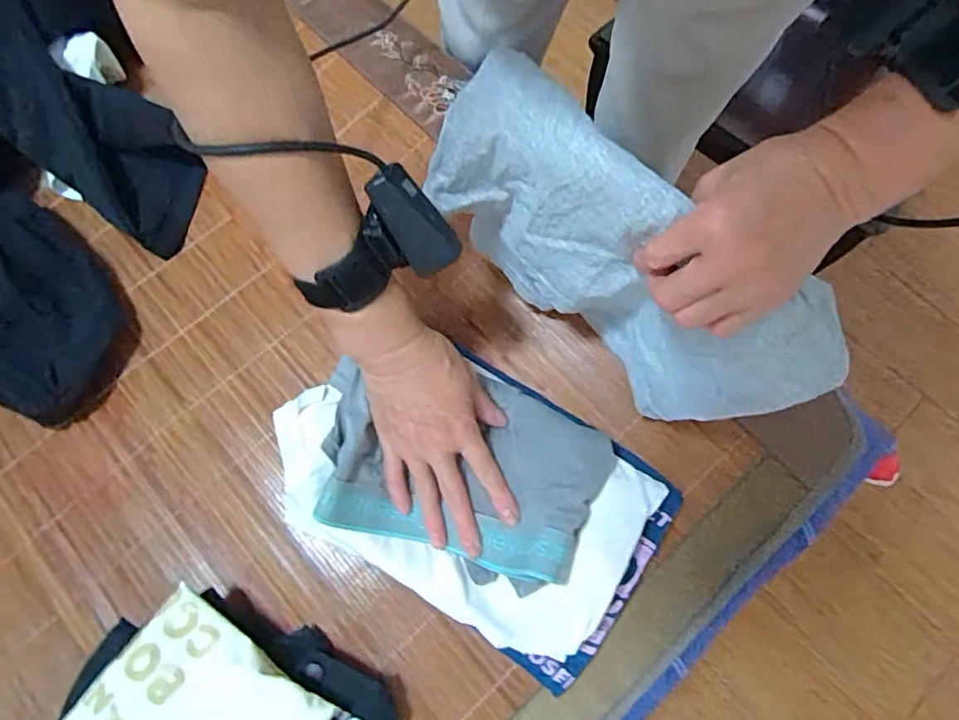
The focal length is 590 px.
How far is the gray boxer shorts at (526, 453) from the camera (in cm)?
46.7
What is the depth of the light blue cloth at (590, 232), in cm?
40.9
